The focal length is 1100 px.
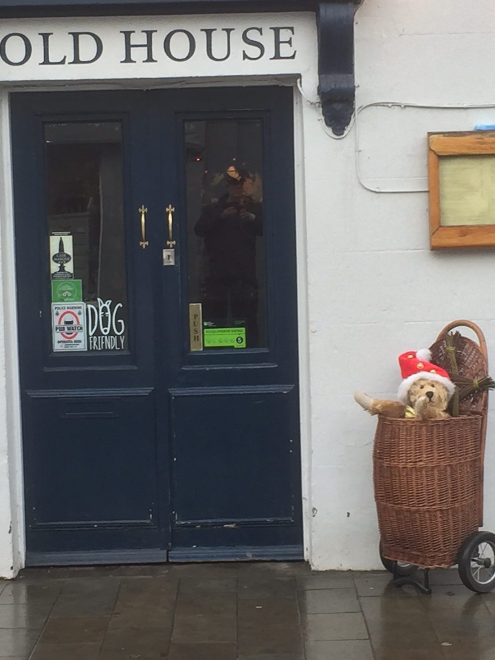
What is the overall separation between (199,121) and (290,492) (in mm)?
2193

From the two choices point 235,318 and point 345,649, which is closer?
point 345,649

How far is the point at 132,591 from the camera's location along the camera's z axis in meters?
5.92

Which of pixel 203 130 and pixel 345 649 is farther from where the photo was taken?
pixel 203 130

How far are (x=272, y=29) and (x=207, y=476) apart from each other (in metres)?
2.54

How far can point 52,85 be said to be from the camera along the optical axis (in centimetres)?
615

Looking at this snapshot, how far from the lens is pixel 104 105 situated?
624 cm

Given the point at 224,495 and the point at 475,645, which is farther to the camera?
the point at 224,495

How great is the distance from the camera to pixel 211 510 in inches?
250

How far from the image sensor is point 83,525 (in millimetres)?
6357

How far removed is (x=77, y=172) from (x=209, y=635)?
2691 mm

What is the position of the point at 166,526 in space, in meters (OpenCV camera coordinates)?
(-0.46, 1.13, 6.36)

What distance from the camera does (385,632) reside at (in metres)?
5.29

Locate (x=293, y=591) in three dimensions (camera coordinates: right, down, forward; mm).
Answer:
(245, 1395, 5908)

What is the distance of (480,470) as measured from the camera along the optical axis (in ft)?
18.8

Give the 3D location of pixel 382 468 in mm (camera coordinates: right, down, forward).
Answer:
(697, 715, 5697)

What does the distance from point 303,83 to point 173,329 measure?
1564mm

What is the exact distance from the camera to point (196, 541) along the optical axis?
6.39 meters

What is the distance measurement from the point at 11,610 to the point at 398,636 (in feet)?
6.53

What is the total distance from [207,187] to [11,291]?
4.13 feet

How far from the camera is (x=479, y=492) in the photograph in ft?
18.9
